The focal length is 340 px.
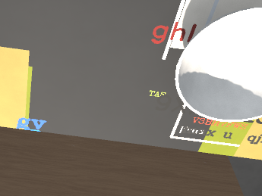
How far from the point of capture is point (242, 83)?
41.0 cm

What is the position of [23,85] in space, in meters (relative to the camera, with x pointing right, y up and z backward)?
(-0.129, 0.015, -0.397)

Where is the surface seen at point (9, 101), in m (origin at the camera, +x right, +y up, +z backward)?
(-0.151, -0.005, -0.411)

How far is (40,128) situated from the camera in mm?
445

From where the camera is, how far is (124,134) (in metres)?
0.462

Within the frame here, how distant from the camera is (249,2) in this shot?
356 mm

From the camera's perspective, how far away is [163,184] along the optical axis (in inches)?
32.15

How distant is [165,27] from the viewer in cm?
36.6

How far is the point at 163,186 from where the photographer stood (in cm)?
81.2

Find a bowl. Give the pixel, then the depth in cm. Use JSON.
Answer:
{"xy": [248, 64], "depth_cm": 40.0}

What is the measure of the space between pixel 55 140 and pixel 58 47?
0.504 meters

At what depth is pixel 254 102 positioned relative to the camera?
1.329ft
